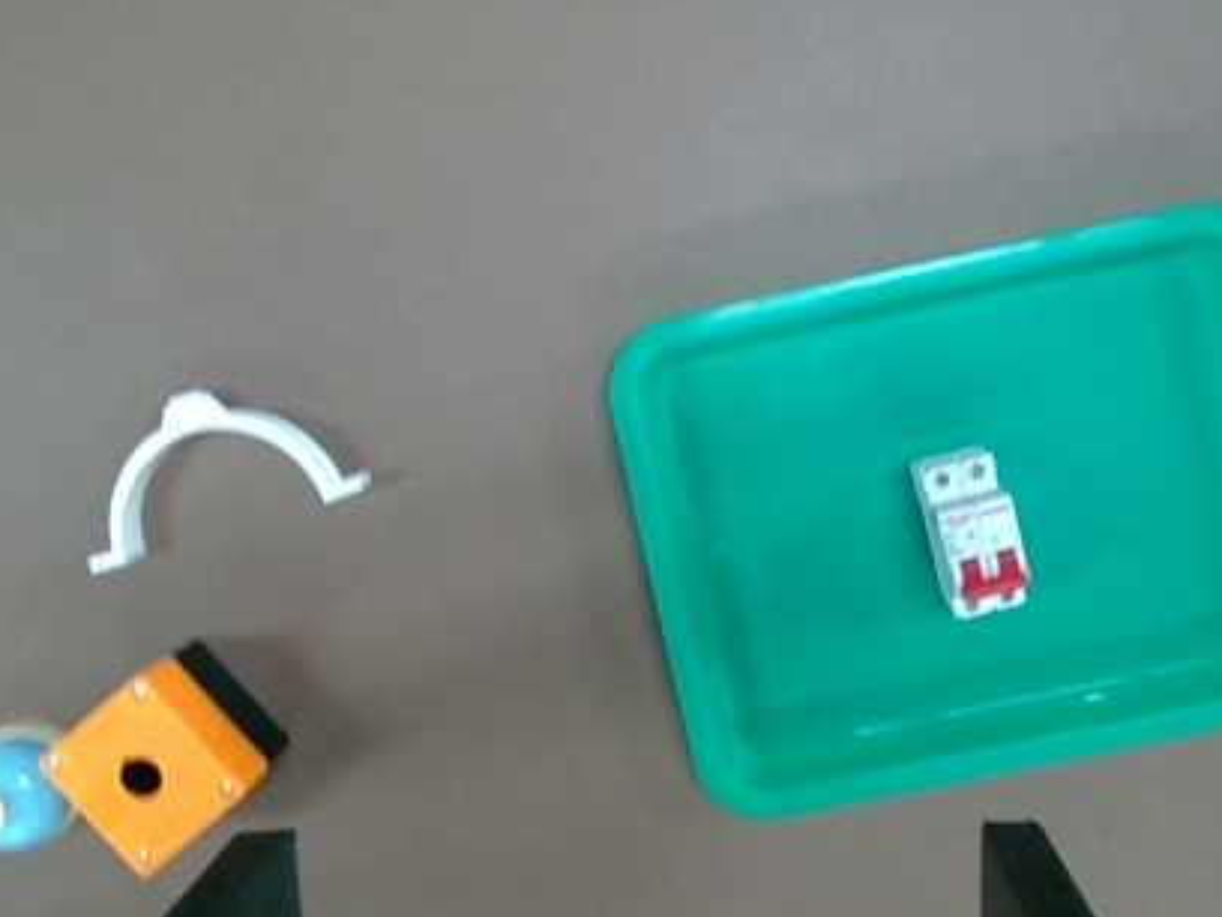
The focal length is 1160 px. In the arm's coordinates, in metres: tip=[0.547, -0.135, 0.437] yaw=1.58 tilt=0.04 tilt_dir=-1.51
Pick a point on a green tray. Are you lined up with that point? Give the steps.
Green tray: at (711, 603)
Going straight down, the gripper lands at: (721, 439)
Gap right in the picture ≈ -0.006 m
Gap up in the picture ≈ -0.087 m
Picture right, in the arm's axes = (cos(yaw), sin(yaw)) = (cos(1.58), sin(1.58)) = (-0.009, 1.000)
Picture up, in the arm's axes = (-sin(yaw), cos(yaw)) = (-1.000, -0.009)
Move = gap right × picture right + gap up × picture up = -0.006 × (-0.009, 1.000) + (-0.087) × (-1.000, -0.009) = (0.087, -0.005) m
Target = tip + move = (0.547, -0.135) + (0.087, -0.005) = (0.634, -0.140) m
Distance to move = √(0.087² + (-0.005)²) = 0.087 m
Lined up (within 0.02 m)? 0.087 ≥ 0.02, so no
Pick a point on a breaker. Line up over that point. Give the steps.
Breaker: at (977, 531)
Going straight down, the gripper lands at: (721, 439)
Gap right in the picture ≈ 0.121 m
Gap up in the picture ≈ -0.037 m
Picture right, in the arm's axes = (cos(yaw), sin(yaw)) = (cos(1.58), sin(1.58)) = (-0.009, 1.000)
Picture up, in the arm's axes = (-sin(yaw), cos(yaw)) = (-1.000, -0.009)
Move = gap right × picture right + gap up × picture up = 0.121 × (-0.009, 1.000) + (-0.037) × (-1.000, -0.009) = (0.036, 0.121) m
Target = tip + move = (0.547, -0.135) + (0.036, 0.121) = (0.583, -0.014) m
Distance to move = √(0.036² + 0.121²) = 0.126 m
Lined up before the move (within 0.02 m)? 0.126 ≥ 0.02, so no
